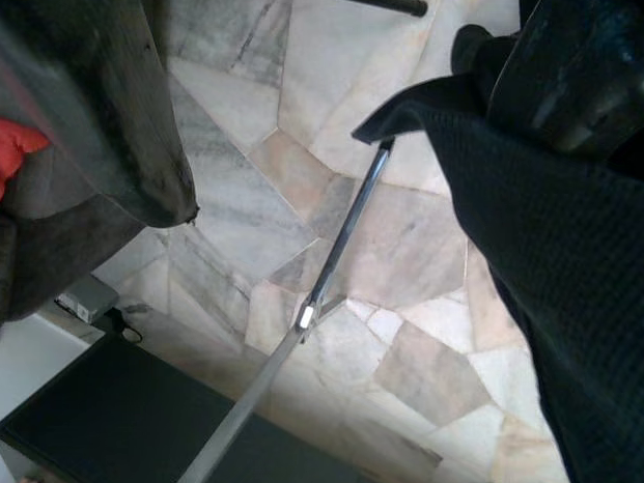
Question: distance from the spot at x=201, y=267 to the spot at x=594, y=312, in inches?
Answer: around 42.2 in

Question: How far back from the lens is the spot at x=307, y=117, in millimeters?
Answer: around 777 mm

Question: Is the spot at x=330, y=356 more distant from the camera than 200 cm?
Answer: nope

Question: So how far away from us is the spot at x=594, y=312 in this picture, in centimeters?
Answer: around 6.2 cm

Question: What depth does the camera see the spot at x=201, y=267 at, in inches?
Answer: around 42.2 in

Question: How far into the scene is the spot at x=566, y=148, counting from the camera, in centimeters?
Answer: around 6.9 cm

